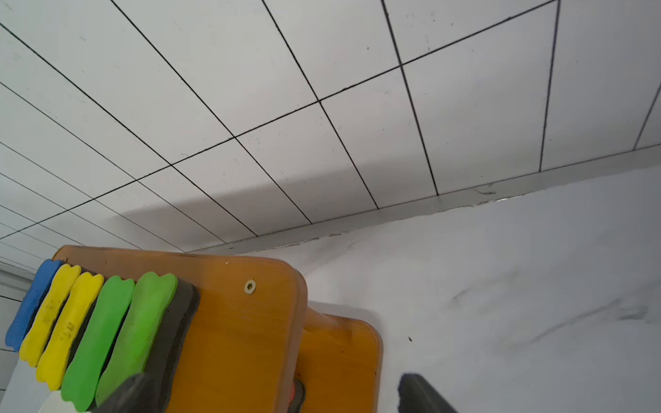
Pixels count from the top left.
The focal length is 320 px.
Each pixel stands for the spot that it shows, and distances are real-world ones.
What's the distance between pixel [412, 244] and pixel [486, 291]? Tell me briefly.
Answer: Pixel [412, 244] and pixel [486, 291] sit about 69 mm from each other.
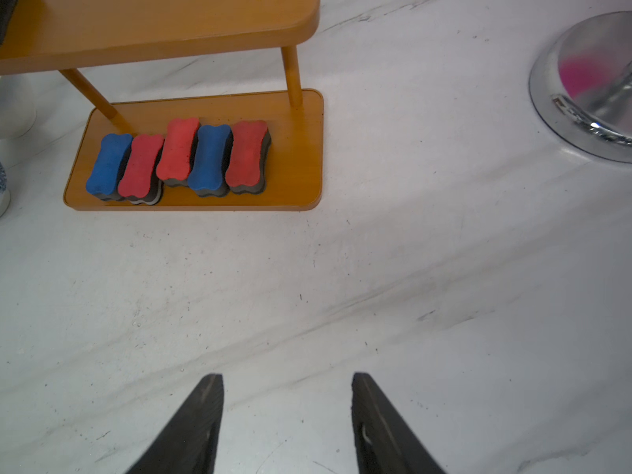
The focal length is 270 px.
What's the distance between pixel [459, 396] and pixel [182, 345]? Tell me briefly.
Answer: Pixel [459, 396] and pixel [182, 345] sit about 235 mm from each other.
